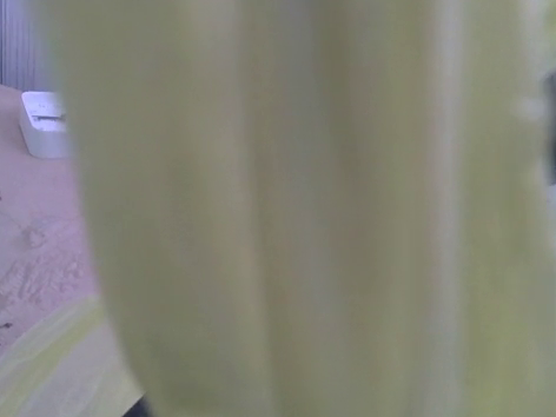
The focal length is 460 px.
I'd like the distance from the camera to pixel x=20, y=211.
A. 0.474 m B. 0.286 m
A. 0.474 m
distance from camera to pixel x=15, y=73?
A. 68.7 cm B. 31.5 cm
A. 68.7 cm
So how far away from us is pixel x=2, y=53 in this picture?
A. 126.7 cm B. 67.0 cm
B. 67.0 cm
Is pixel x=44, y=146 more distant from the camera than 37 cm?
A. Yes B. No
A. Yes
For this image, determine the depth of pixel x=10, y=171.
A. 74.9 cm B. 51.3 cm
B. 51.3 cm
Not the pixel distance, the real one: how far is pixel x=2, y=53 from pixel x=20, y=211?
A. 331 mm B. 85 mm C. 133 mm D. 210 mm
A. 331 mm
